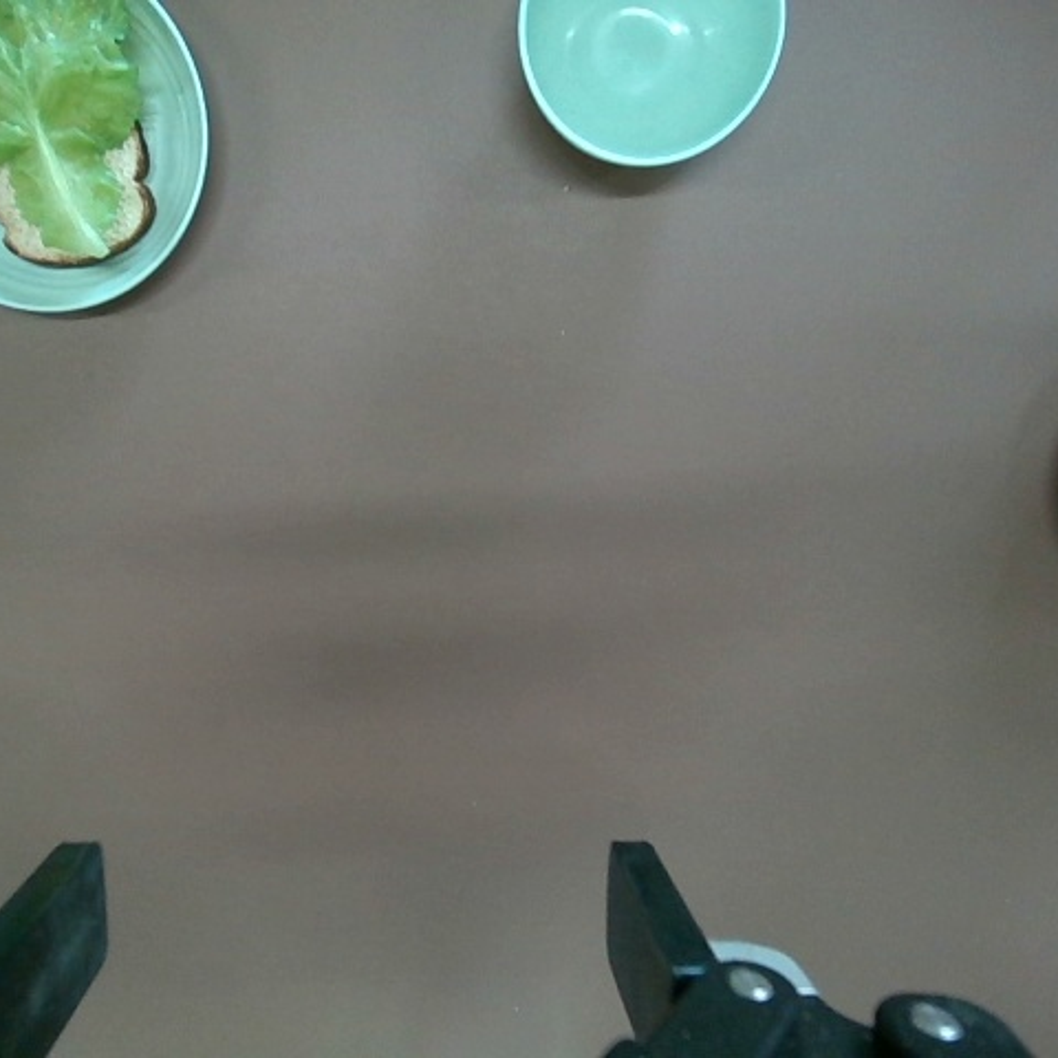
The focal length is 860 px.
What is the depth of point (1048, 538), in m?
0.53
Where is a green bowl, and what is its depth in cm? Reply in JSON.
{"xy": [649, 82], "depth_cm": 47.9}
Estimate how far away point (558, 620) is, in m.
0.56
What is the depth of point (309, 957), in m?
0.62
